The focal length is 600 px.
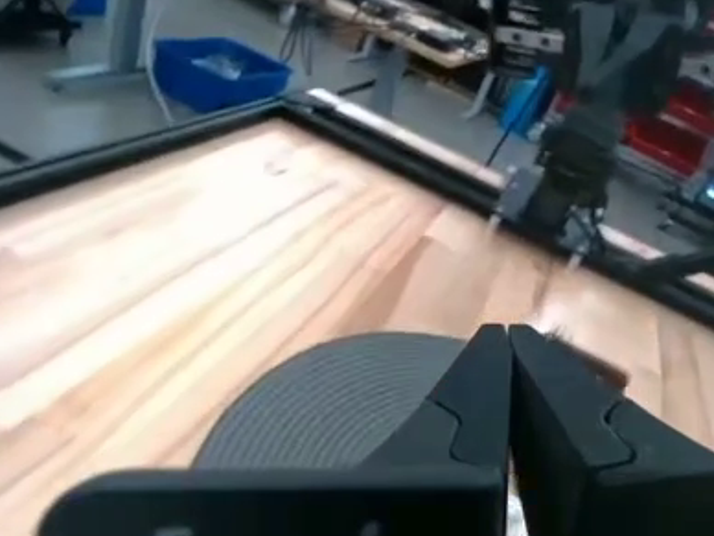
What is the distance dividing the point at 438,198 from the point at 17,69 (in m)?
2.566

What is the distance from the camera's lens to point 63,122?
243.9cm

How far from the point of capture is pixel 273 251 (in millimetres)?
525

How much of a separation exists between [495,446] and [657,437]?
0.060 ft

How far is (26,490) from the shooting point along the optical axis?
29.9 centimetres

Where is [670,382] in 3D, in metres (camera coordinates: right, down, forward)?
(0.305, 0.112, 0.541)

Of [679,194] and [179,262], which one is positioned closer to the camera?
[179,262]

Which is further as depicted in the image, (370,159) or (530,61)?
(370,159)

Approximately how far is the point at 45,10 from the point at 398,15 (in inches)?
69.59

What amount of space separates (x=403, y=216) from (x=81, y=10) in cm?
322.9

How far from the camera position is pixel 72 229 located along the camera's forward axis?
0.470m

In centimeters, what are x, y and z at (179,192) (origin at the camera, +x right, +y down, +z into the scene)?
(-15.5, -6.8, 56.1)

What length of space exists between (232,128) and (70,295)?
1.117 feet

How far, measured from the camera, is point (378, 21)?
1972mm

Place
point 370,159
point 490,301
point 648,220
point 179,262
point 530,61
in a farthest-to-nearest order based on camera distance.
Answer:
point 648,220 > point 370,159 > point 490,301 > point 179,262 > point 530,61

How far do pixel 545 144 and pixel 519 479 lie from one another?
0.625 m

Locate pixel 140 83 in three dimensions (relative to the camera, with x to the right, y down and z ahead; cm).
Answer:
(-99.8, -87.0, 296.9)

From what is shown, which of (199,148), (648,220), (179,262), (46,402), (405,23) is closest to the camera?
(46,402)

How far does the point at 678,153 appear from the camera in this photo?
3988 mm

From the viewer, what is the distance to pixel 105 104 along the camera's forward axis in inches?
105.03

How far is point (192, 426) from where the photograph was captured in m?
0.352

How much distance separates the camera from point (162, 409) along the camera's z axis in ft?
1.171

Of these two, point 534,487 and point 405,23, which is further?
point 405,23
